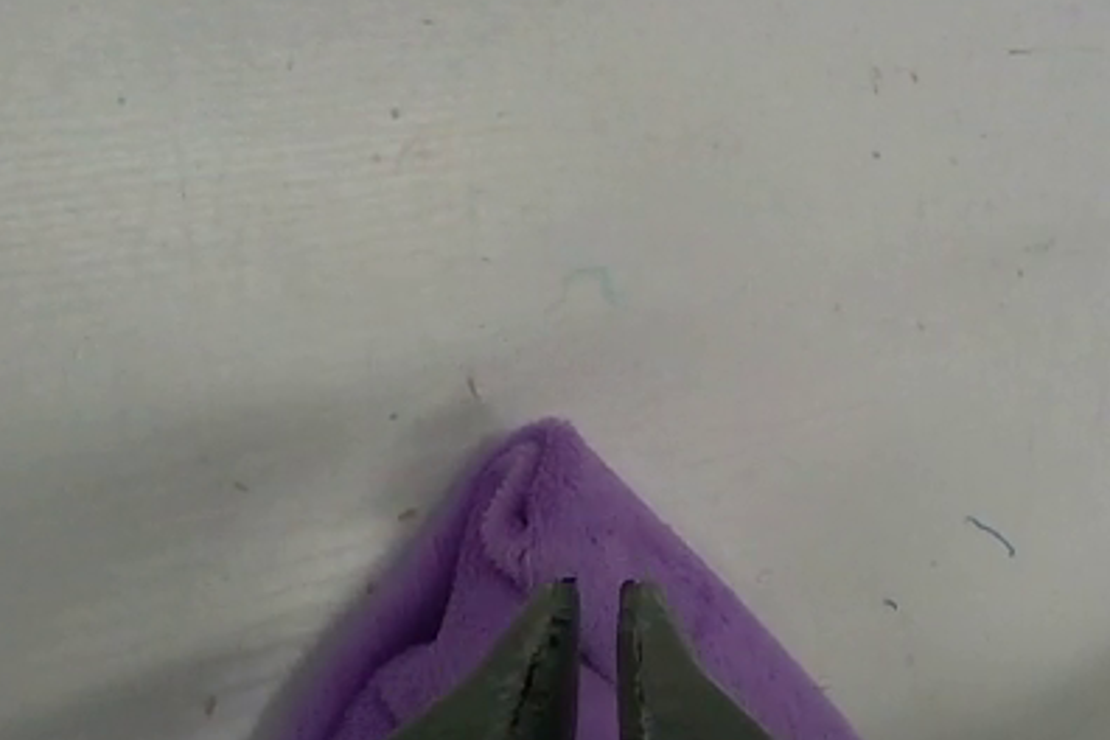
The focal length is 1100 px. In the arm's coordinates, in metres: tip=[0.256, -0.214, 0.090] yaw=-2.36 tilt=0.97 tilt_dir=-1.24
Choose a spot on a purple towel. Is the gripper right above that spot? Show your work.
Purple towel: at (542, 514)
Where the gripper would land: (393, 534)
Gap right in the picture ≈ 0.028 m
Gap up in the picture ≈ 0.004 m
Picture right, in the arm's axes = (cos(yaw), sin(yaw)) = (cos(-2.36), sin(-2.36)) = (-0.710, -0.704)
Picture up, in the arm's axes = (-sin(yaw), cos(yaw)) = (0.704, -0.710)
Move = gap right · picture right + gap up · picture up = 0.028 · (-0.710, -0.704) + 0.004 · (0.704, -0.710) = (-0.017, -0.023) m
New position = tip + move = (0.256, -0.214) + (-0.017, -0.023) = (0.239, -0.237) m
Length of the move = √((-0.017)² + (-0.023)²) = 0.029 m
Lined up (within 0.02 m)? 0.029 ≥ 0.02, so no
